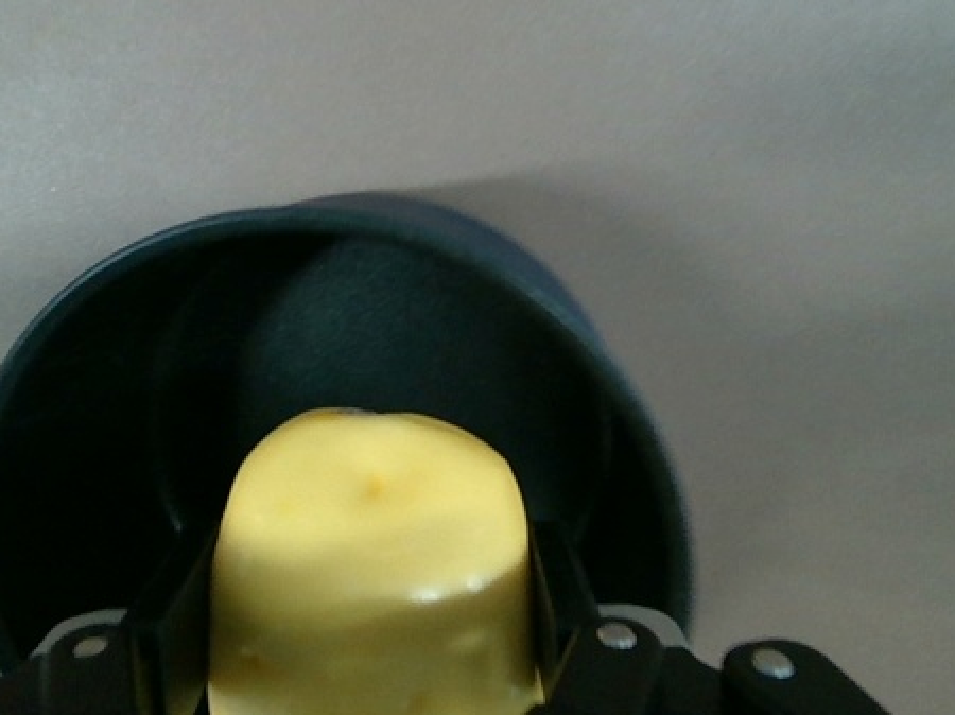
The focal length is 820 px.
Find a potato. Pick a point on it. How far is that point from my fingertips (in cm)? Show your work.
Where the fingertips would meet: at (375, 557), depth ≈ 16.4 cm
Potato: at (366, 584), depth ≈ 12.5 cm
Ahead = object depth - fingertip depth = 12.5 - 16.4 = -3.9 cm
Right of the fingertips ≈ 0.1 cm
Down from the fingertips ≈ -1.0 cm
Total distance = √(ahead² + right² + down²) = √((-3.9)² + 0.1² + (-1.0)²) = 4.0 cm
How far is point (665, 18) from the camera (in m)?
0.233
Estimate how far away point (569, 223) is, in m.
0.244
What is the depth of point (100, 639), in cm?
11.3
